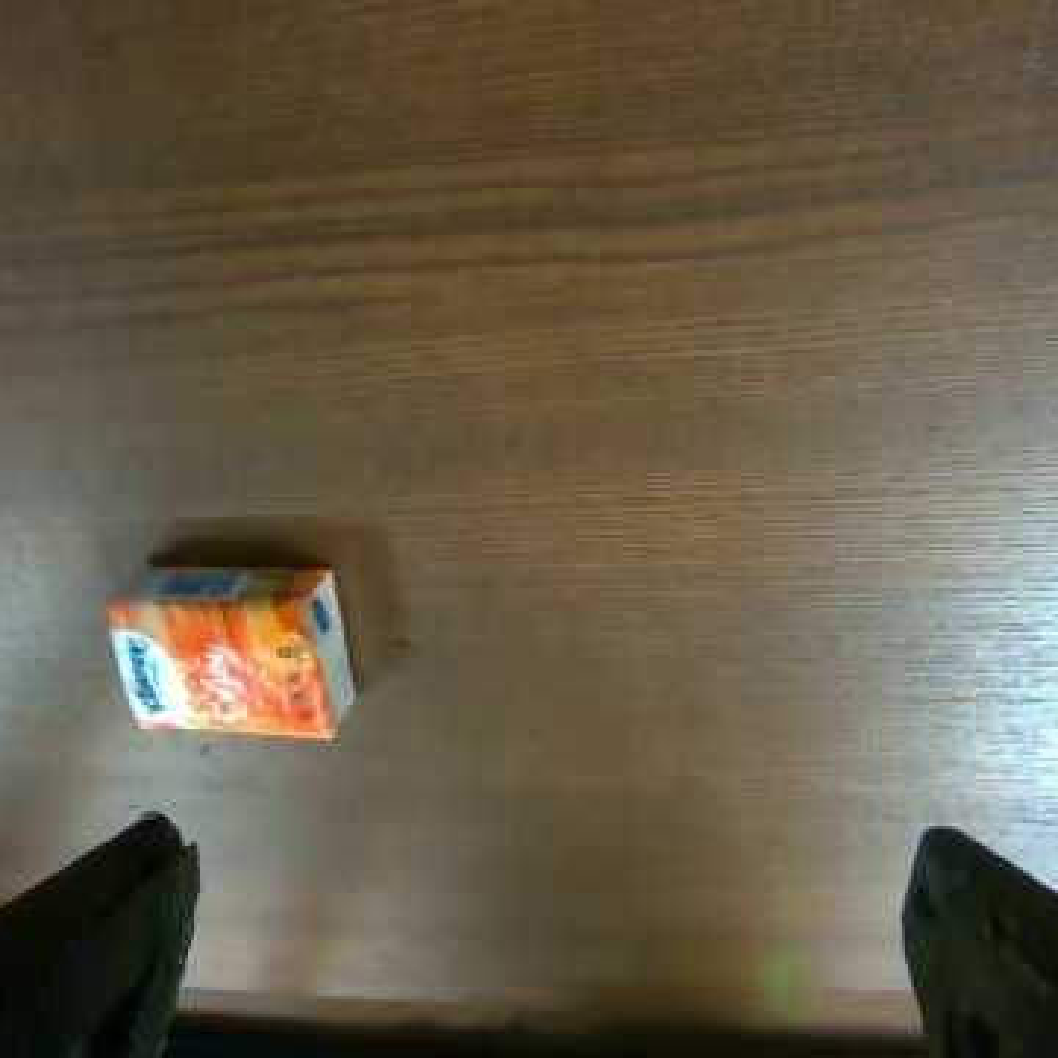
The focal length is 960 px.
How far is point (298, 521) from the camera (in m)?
0.32
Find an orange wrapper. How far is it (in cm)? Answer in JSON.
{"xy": [230, 633], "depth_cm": 30.4}
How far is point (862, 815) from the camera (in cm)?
32.4
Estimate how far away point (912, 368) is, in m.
0.26
